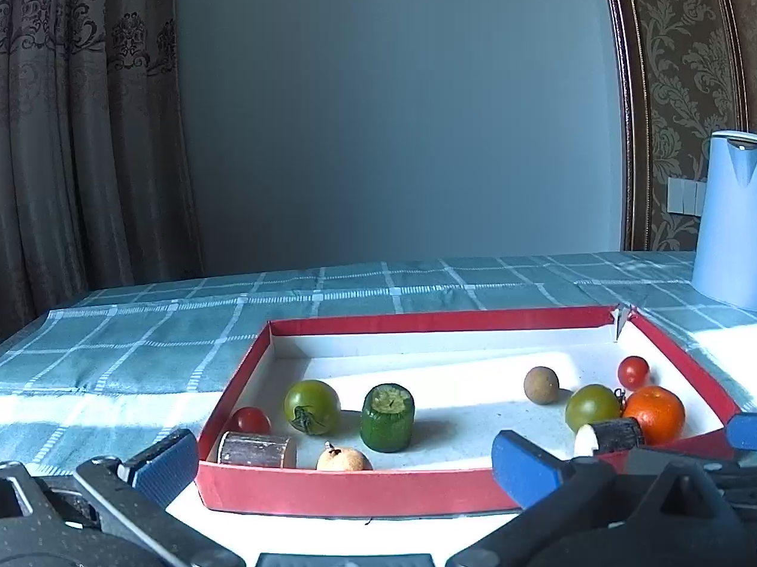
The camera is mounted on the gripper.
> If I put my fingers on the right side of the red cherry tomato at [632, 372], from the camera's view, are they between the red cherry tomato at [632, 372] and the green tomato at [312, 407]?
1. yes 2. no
2. no
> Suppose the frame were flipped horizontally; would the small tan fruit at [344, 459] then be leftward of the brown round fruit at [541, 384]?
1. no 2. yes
1. no
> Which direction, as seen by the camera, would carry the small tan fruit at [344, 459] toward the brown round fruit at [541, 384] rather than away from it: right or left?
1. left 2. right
2. right
